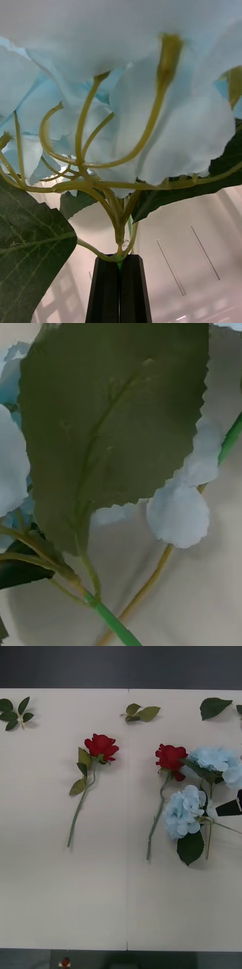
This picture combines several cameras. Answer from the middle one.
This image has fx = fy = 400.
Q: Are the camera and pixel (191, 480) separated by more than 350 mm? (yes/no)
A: no
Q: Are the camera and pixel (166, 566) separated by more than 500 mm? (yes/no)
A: no
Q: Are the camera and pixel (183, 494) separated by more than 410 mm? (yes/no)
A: no
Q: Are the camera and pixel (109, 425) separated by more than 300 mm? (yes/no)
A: no
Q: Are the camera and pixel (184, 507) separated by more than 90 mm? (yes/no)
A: yes
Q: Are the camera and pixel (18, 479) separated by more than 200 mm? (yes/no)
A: no
